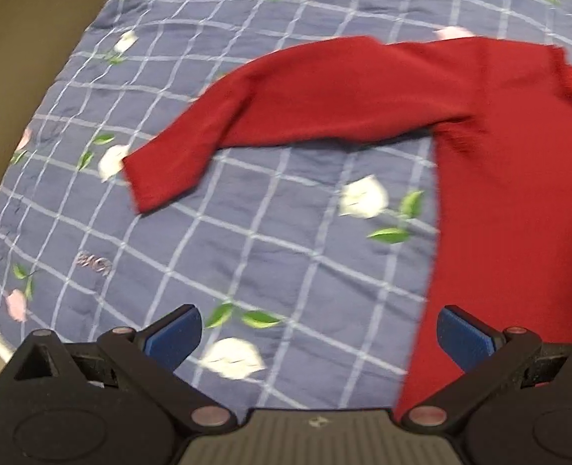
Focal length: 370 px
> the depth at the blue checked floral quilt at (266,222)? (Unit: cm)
Roughly 37.6 centimeters
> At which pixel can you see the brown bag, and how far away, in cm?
I don't see the brown bag anywhere in the frame.
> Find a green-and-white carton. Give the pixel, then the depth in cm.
The camera can't see the green-and-white carton from here.
